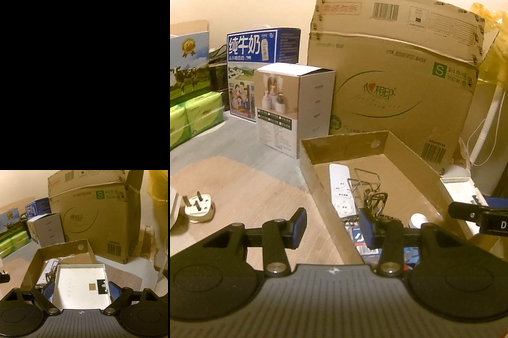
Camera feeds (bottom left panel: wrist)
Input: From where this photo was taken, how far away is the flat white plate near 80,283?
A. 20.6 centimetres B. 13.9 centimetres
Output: B.
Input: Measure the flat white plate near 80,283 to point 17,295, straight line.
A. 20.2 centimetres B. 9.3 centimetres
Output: B.
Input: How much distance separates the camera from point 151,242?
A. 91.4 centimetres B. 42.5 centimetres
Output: B.
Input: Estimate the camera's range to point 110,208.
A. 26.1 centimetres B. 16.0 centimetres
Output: A.
